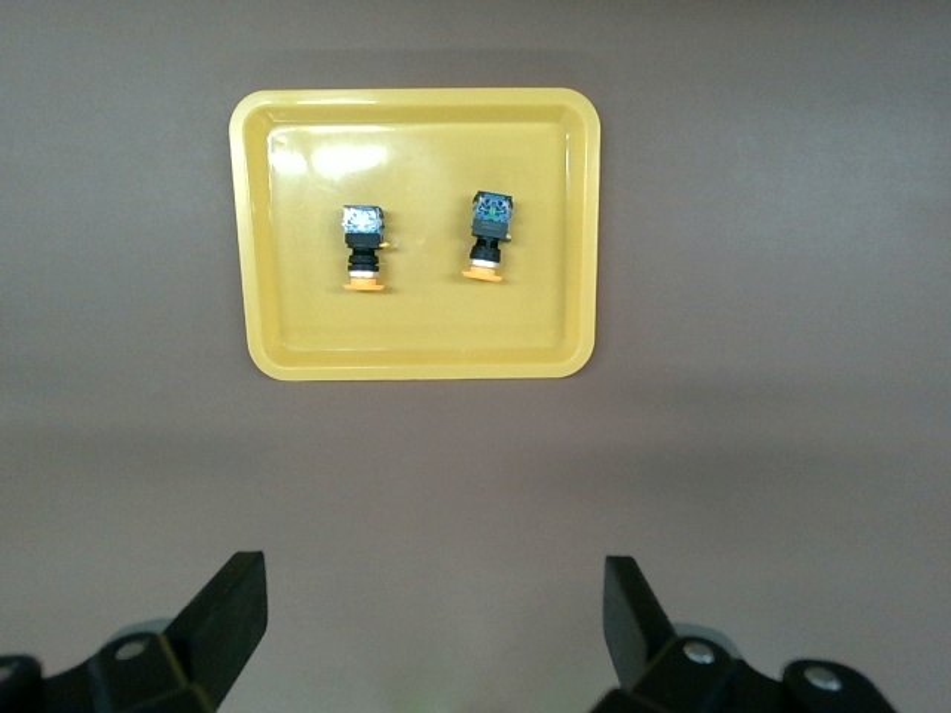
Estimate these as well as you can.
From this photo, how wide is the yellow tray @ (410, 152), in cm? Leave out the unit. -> 33.6
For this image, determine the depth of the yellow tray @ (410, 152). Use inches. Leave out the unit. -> 21.5
